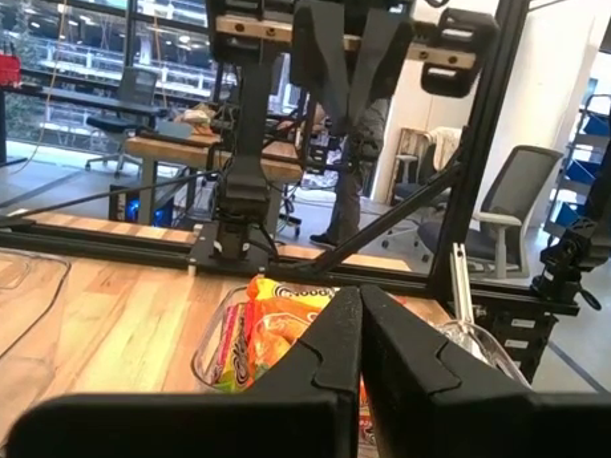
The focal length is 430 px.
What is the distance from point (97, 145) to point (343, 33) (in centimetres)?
473.0

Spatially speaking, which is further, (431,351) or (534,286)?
(534,286)

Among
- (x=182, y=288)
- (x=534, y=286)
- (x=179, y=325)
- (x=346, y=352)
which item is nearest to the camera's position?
(x=346, y=352)

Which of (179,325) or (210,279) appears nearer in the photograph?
(179,325)

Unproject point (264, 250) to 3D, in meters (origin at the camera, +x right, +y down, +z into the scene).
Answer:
(-0.068, 0.036, 0.735)

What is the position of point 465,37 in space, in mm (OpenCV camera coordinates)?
(105, -125, 275)

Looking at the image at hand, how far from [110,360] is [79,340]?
0.171 feet

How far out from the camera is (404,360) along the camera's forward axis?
0.068 metres

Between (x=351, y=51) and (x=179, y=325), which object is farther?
(x=179, y=325)

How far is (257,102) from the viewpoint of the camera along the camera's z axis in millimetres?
626

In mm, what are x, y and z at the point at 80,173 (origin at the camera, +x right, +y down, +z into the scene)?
(-2177, -539, 4245)

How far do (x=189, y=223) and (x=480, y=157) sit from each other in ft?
7.701

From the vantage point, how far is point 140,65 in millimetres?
4042

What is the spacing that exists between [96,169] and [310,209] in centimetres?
230.5

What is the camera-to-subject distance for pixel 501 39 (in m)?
0.628

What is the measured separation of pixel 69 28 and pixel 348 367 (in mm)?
4807

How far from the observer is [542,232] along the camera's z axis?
4484 millimetres

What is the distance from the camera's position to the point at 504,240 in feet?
7.061

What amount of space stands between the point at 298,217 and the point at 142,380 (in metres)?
3.214

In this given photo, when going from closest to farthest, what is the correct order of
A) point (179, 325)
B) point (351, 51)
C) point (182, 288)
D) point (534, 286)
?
1. point (351, 51)
2. point (179, 325)
3. point (182, 288)
4. point (534, 286)

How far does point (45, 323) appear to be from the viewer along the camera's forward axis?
49.1 cm

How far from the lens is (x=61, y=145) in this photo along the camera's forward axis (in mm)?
4407

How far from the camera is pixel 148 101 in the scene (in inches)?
159.00
